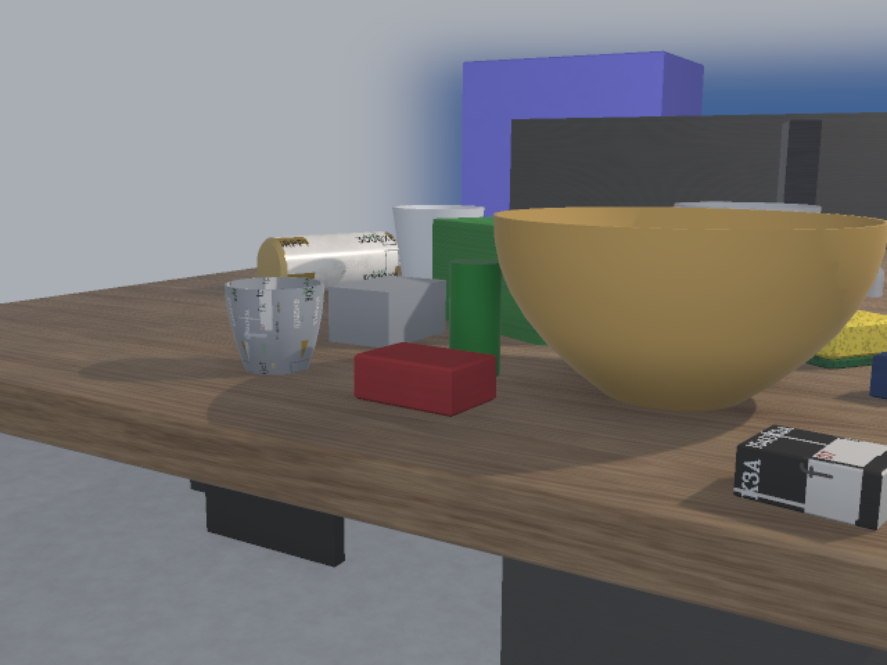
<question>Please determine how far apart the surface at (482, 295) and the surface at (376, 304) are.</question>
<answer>approximately 11.2 cm</answer>
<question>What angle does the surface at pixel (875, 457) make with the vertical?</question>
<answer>approximately 90 deg</answer>
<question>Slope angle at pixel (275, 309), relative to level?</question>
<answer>approximately 84 deg</answer>
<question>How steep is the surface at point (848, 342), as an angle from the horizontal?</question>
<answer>approximately 90 deg</answer>
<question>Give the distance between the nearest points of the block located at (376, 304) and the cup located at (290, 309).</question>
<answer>approximately 5.3 cm</answer>
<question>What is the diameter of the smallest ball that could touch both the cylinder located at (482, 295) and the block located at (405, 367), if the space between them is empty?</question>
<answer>approximately 3.0 cm</answer>
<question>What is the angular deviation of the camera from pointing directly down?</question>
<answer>approximately 79 deg</answer>
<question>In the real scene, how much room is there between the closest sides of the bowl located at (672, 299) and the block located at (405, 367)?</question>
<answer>approximately 2.5 cm</answer>
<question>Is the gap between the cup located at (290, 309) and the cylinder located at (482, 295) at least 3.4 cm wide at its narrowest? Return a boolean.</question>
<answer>true</answer>
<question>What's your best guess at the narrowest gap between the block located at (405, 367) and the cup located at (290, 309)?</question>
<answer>approximately 5.8 cm</answer>
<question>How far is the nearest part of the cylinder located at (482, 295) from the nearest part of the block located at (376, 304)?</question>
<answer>approximately 7.2 cm</answer>
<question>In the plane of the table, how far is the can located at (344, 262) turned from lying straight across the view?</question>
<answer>approximately 39 deg</answer>
